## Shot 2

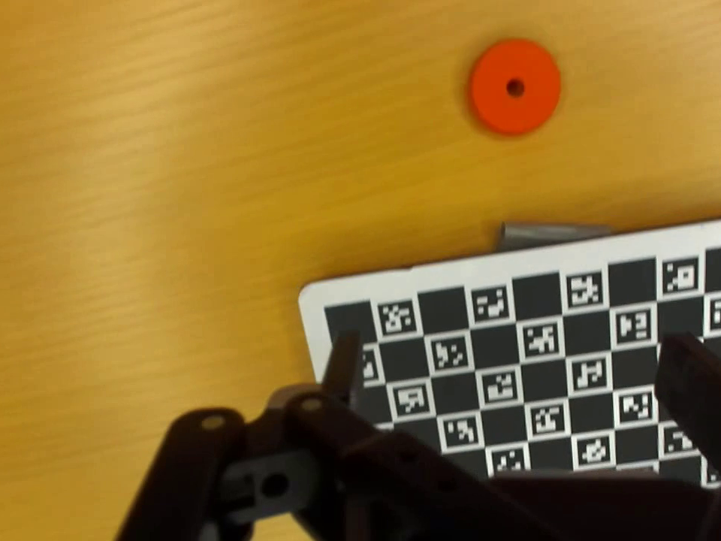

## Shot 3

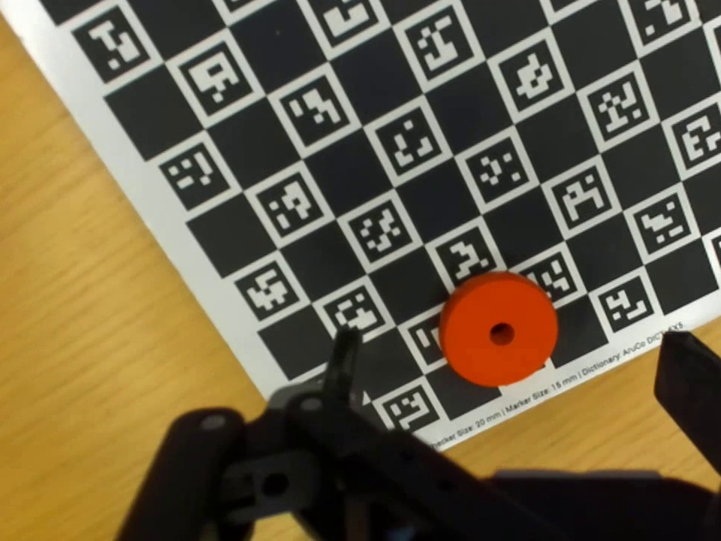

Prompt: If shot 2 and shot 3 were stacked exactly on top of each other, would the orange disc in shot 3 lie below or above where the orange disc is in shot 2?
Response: Below.

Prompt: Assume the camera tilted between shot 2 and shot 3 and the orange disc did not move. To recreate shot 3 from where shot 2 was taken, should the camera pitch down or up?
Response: Up.

